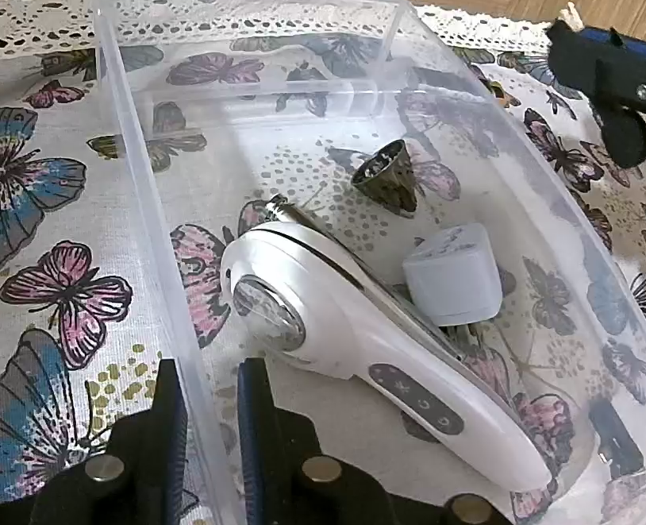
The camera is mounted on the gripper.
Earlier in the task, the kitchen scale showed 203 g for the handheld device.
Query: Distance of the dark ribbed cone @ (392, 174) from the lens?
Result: About 0.231m
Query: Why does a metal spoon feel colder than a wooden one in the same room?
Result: Metal conducts heat away from your hand faster than wood does.
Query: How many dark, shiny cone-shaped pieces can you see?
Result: There is one dark, shiny cone-shaped piece.
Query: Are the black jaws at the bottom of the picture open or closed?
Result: The jaws are open, with a gap between them.
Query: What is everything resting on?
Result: A butterfly-patterned cloth with lace trim
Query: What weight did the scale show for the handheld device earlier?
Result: 203 g
